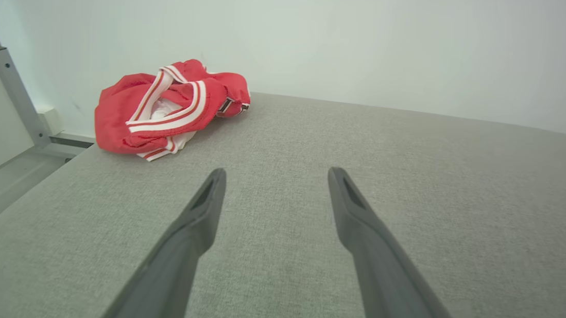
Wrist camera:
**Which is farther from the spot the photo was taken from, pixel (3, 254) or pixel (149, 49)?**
pixel (149, 49)

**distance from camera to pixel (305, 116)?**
40.7 cm

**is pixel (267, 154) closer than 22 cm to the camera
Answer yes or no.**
no

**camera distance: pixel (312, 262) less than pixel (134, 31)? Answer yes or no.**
yes

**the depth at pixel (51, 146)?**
78.2 cm

